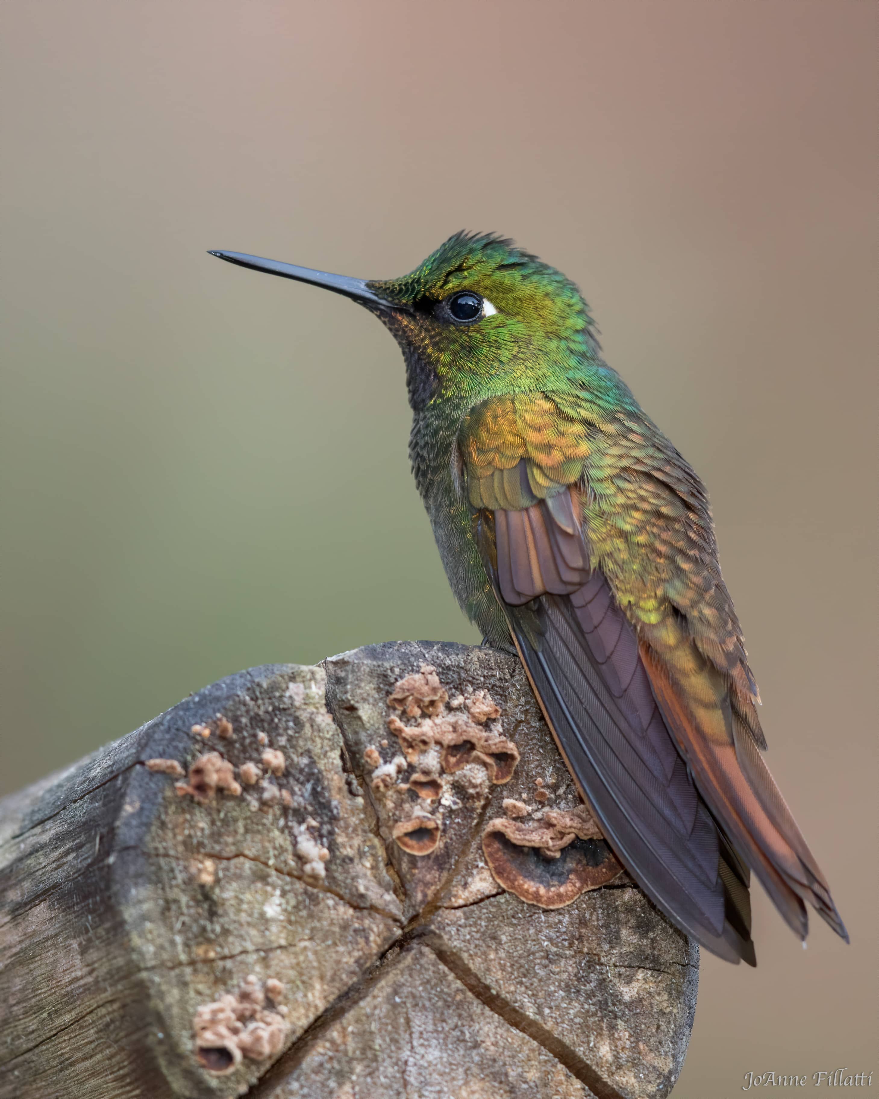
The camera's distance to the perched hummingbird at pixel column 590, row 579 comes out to 5.8 inches.
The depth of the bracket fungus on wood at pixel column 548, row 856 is 4.9 inches.
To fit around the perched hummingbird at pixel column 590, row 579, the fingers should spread 1.1 inches.
